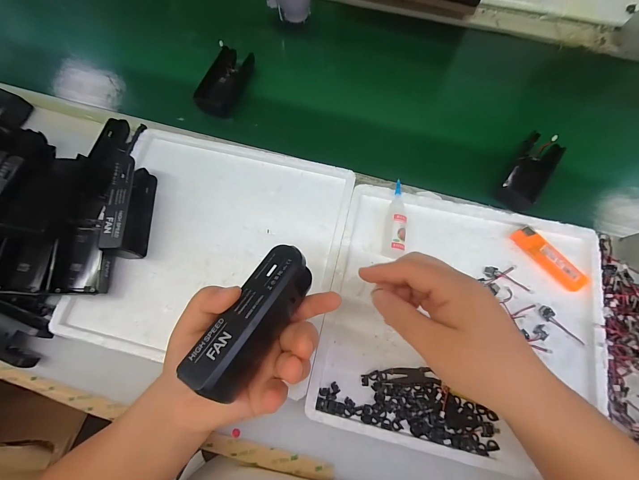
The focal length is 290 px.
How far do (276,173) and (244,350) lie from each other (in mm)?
232

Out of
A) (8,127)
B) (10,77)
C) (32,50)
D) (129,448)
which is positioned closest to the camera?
(129,448)

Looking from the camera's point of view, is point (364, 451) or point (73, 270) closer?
point (364, 451)

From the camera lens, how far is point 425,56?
451 millimetres

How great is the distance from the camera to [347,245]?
31.9 cm

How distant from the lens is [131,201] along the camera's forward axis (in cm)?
31.1

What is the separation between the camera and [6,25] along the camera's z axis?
1.197 meters

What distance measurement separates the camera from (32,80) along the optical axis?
51.41 inches

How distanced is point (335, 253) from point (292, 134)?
0.241m

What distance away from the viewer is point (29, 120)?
1.285 ft

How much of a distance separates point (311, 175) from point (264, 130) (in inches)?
5.72

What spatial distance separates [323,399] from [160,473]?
0.455 ft

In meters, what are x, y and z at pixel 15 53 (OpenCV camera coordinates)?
(-1.330, -0.818, 1.255)

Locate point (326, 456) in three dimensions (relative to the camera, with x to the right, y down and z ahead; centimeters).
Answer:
(0.7, 21.2, 28.0)

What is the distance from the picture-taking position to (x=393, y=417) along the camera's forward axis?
0.898ft

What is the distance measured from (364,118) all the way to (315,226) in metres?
0.247

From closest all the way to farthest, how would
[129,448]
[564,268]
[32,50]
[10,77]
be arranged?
1. [129,448]
2. [564,268]
3. [10,77]
4. [32,50]

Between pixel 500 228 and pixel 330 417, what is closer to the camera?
pixel 330 417

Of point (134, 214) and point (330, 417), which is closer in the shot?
point (330, 417)

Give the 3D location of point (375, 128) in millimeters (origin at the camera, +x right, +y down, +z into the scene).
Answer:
(94, -187, 480)

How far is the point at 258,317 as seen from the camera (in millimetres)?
180

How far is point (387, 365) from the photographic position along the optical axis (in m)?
0.288

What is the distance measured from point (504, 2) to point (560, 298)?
1.513ft
